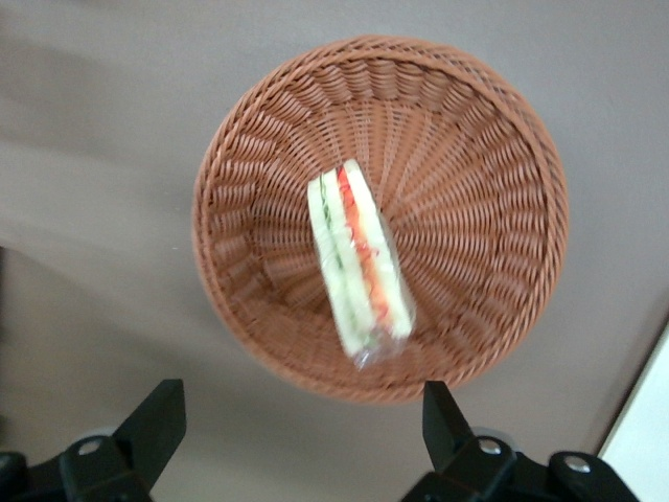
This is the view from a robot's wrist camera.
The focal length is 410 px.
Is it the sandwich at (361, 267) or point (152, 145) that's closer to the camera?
It looks like the sandwich at (361, 267) is nearer.
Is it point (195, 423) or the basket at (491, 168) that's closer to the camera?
It looks like the basket at (491, 168) is nearer.
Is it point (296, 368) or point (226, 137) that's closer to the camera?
It looks like point (226, 137) is nearer.
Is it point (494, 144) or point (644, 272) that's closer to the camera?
It looks like point (494, 144) is nearer.
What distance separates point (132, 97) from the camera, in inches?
I'd estimate 13.9 inches.
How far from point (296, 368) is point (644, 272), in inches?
~12.9 inches
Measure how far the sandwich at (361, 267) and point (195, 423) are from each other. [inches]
11.6 inches or so.
